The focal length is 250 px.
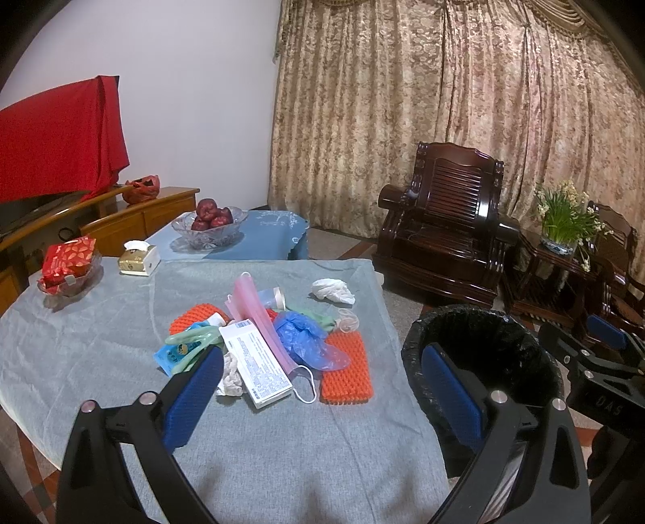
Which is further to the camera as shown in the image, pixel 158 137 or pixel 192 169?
pixel 192 169

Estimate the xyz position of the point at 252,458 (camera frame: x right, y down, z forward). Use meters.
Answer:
(-0.083, 0.217, 0.224)

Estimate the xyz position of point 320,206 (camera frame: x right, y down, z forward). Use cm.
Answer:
(-2.3, -67.1, 240.4)

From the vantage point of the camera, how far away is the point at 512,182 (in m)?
1.409

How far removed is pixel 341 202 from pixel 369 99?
1.040 m

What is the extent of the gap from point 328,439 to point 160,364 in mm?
268

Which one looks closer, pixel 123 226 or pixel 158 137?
pixel 123 226

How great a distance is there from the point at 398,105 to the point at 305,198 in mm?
1301

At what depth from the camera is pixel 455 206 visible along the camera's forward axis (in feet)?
5.178

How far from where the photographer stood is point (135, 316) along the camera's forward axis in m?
0.414

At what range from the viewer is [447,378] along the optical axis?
0.264 ft

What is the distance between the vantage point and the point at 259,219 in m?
1.010

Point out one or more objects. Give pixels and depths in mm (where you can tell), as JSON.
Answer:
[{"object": "glass dish", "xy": [69, 286]}, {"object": "orange foam net", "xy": [347, 373]}, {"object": "pink mask", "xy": [258, 310], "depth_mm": 363}, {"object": "white printed box", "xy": [256, 365], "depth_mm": 304}, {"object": "crumpled white tissue", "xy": [333, 290], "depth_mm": 501}, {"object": "tissue box", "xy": [139, 260], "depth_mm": 537}]

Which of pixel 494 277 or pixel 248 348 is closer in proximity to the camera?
pixel 248 348

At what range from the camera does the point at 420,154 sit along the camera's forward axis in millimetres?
1604

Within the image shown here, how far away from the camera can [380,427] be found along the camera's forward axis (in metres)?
0.269

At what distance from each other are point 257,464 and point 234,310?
0.250 metres

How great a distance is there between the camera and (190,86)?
130.7 centimetres
